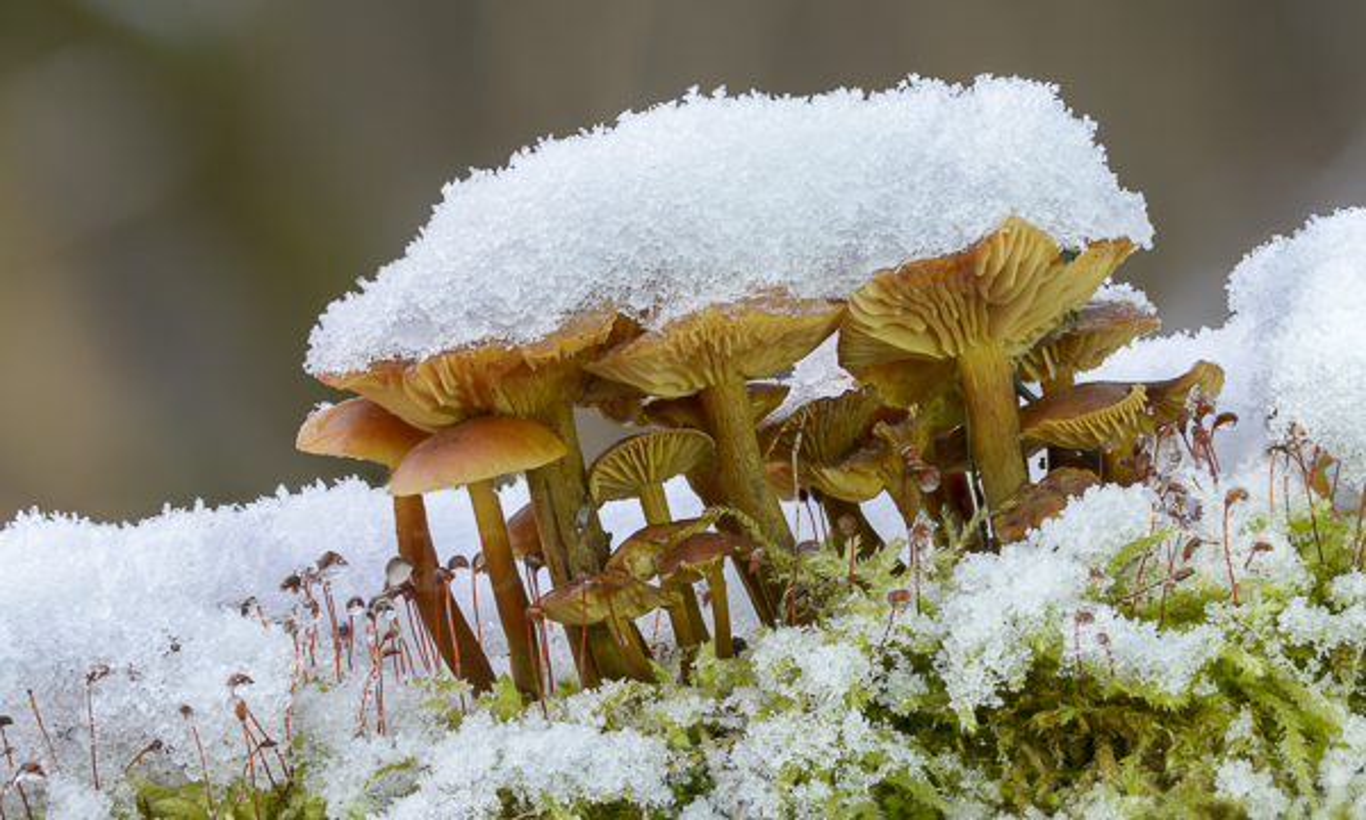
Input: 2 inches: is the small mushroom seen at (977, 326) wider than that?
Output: No
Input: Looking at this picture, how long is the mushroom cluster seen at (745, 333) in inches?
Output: 3.4 inches
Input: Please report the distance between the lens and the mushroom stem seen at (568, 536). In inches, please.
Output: 4.8 inches
